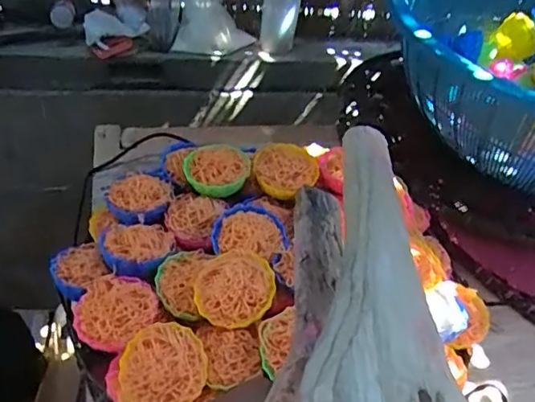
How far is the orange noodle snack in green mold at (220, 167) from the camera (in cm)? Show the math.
Edges: (182, 167), (250, 167)
Actual size ≈ 6.4 cm
Size in pixels = 250 - 182 = 68 px
Focal length ≈ 550 px
Depth = focal length · actual size / size in pixels = 550 · 6.4 / 68 = 51.8 cm
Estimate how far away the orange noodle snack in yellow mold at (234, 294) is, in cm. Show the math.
Edges: (193, 290), (276, 290)
Actual size ≈ 6.3 cm
Size in pixels = 276 - 193 = 83 px
Depth = focal length · actual size / size in pixels = 550 · 6.3 / 83 = 41.7 cm
